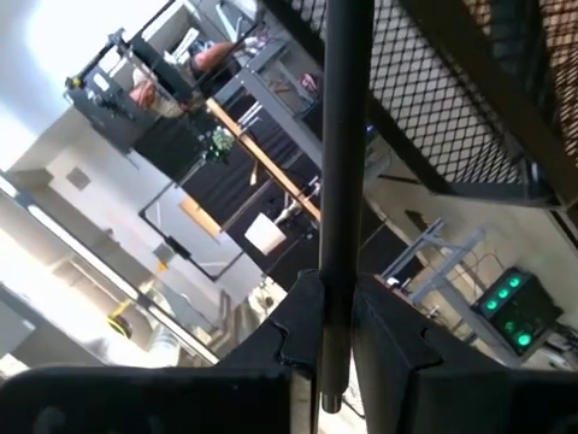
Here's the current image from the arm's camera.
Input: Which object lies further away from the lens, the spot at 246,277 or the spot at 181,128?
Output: the spot at 246,277
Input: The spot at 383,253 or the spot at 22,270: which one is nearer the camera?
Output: the spot at 22,270
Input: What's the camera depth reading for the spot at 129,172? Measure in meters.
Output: about 3.69 m
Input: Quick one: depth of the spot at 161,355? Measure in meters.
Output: about 3.85 m
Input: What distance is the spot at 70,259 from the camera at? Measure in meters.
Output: about 3.79 m
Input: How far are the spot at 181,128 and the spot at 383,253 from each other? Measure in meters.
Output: about 2.41 m
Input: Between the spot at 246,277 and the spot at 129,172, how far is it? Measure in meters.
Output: about 1.50 m
